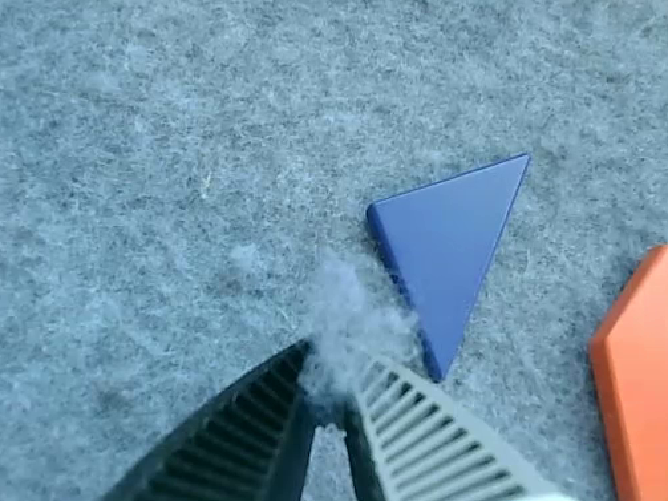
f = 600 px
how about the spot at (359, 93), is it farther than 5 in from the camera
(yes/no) yes
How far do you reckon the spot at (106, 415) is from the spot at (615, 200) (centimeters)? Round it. 14 cm
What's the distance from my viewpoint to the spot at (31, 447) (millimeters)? 134 mm
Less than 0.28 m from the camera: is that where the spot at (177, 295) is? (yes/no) yes
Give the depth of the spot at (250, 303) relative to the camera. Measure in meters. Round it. 0.14 m
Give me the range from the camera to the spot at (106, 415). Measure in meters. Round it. 0.14 m
